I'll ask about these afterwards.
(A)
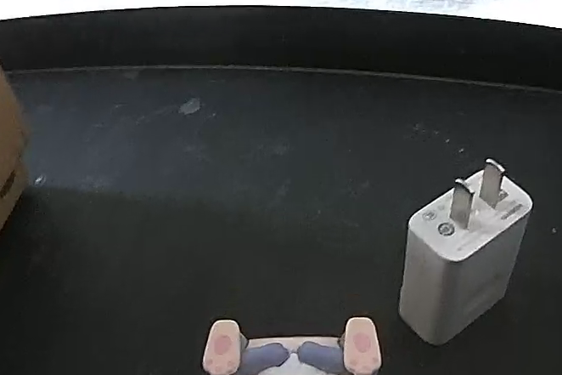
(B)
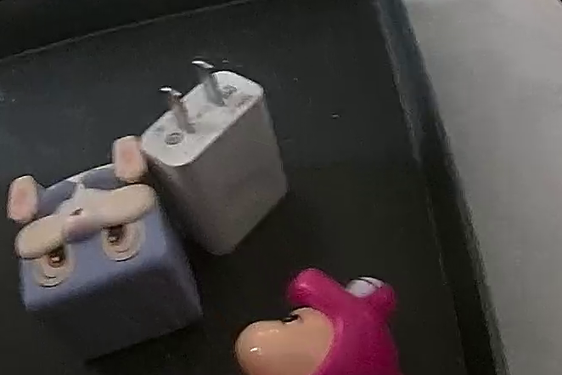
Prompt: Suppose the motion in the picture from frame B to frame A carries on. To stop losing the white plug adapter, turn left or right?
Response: Right

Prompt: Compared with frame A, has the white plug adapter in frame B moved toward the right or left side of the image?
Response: Left

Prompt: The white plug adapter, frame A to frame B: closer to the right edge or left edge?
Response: Left edge

